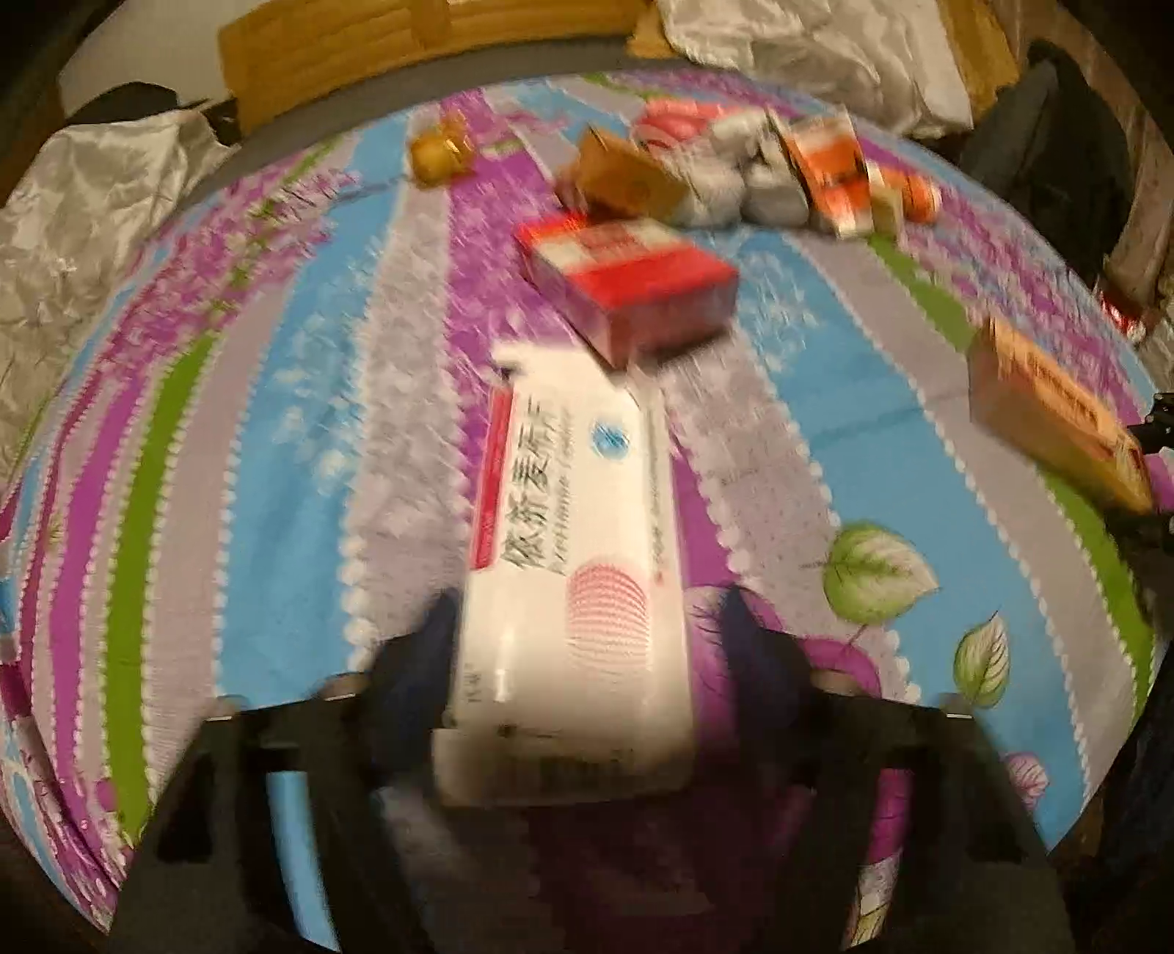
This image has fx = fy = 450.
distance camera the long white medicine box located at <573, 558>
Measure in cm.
10 centimeters.

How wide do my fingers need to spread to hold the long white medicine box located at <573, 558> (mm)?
51 millimeters.

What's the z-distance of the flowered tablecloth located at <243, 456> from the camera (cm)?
15 centimeters.

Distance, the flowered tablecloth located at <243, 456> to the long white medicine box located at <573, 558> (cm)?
16 centimeters.

